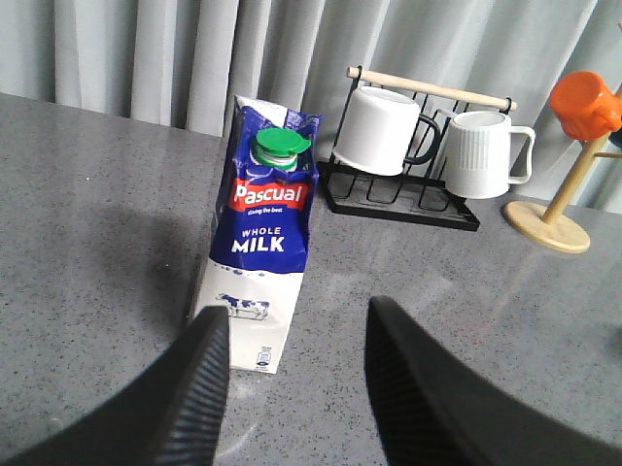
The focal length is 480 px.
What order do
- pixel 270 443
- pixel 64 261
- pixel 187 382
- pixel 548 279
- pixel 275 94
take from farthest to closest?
pixel 275 94 > pixel 548 279 > pixel 64 261 > pixel 270 443 > pixel 187 382

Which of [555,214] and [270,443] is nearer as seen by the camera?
[270,443]

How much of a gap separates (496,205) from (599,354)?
33.3 cm

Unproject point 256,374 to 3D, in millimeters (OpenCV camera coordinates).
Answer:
(-44, 130, 381)

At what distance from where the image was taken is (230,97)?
73.4 cm

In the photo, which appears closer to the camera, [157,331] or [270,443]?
[270,443]

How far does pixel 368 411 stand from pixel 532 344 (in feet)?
0.747

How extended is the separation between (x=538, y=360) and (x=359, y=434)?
233 millimetres

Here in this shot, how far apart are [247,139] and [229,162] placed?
20 millimetres

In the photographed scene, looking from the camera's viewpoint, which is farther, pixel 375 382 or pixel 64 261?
pixel 64 261

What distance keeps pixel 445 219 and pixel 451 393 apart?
0.632 meters

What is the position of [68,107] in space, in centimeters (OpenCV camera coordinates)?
(-35.5, -15.2, 70.2)

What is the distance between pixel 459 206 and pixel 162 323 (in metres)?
0.511

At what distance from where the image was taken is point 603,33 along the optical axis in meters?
0.704

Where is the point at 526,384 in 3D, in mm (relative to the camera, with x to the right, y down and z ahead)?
(202, 163, 452)

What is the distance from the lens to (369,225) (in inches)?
25.07

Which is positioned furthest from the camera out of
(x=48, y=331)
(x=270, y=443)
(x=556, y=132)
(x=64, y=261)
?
(x=556, y=132)

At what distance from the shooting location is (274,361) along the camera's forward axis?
0.378m

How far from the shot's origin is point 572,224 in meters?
0.792

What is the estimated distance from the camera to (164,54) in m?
0.684

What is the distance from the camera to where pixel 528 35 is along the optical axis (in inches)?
28.18

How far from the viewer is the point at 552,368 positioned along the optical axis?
0.482 meters

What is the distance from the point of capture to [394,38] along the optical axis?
0.740 metres
